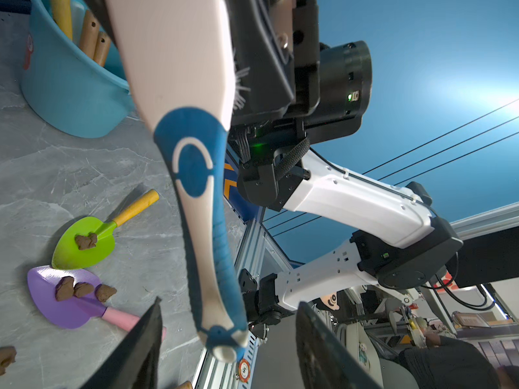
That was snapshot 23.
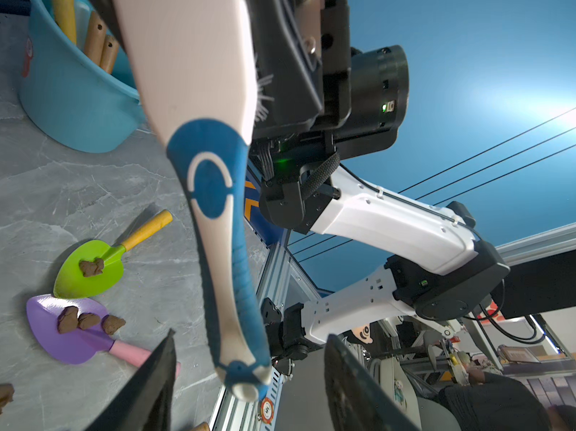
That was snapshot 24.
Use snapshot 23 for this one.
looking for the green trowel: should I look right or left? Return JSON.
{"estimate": "left"}

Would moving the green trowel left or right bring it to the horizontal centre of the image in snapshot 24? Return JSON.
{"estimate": "right"}

